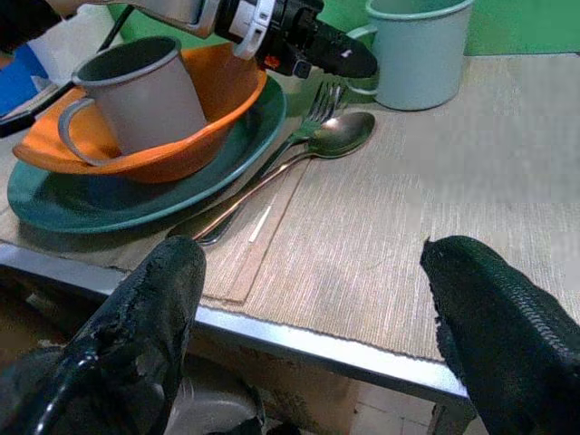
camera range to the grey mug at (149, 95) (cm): 26.0
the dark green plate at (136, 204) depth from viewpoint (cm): 28.3
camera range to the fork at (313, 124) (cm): 31.7
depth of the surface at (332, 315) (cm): 18.9
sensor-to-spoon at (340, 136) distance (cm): 30.1
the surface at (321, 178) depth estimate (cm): 26.7
